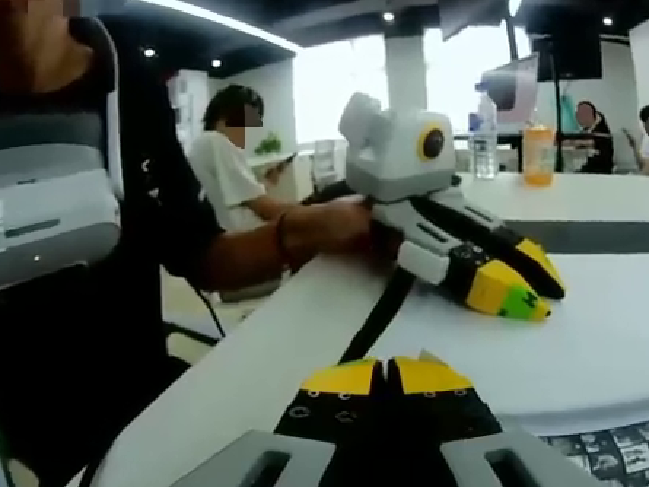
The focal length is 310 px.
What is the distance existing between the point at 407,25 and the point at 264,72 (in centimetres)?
255.3

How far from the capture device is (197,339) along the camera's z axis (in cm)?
51.7

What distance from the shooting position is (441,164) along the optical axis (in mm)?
214

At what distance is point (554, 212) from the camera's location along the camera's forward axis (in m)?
0.334

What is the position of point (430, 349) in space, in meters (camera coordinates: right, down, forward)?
(0.052, 0.055, 0.146)

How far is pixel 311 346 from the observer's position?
0.174 metres

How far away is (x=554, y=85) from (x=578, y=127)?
31.2cm

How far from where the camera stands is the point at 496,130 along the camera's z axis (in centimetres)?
58.0

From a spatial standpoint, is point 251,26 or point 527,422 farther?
point 251,26

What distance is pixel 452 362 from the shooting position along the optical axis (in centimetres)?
13.2

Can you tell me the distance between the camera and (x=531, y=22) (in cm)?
263.4

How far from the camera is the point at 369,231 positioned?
0.242 metres

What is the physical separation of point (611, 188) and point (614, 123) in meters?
4.064

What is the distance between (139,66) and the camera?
281mm

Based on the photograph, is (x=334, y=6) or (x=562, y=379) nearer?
(x=562, y=379)

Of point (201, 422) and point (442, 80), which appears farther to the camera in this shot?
point (442, 80)

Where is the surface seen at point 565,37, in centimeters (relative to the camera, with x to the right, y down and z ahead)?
(145.8, -130.2, 117.1)

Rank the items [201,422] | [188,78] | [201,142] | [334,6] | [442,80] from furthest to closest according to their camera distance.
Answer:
[188,78], [442,80], [334,6], [201,142], [201,422]

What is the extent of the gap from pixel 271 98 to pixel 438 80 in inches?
108.94

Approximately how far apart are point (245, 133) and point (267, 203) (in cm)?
33.0

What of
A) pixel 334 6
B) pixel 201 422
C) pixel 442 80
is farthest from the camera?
pixel 442 80

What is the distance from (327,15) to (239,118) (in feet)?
11.289

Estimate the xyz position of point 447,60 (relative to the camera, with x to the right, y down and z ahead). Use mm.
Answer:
(1586, -2503, 3442)
